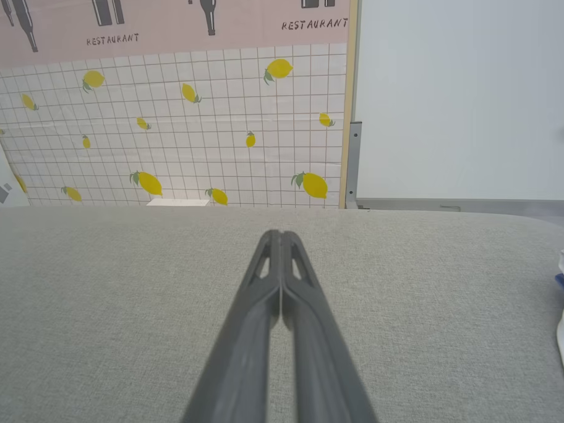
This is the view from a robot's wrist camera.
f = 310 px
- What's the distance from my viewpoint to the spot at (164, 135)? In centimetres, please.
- 99.4 centimetres
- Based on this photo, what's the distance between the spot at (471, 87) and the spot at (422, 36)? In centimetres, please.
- 22.6 centimetres
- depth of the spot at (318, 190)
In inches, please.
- 39.7 inches
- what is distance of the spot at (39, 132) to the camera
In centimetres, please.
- 104.3 centimetres
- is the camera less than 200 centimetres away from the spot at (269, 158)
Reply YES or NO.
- YES
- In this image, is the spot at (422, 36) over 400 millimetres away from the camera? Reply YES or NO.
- YES
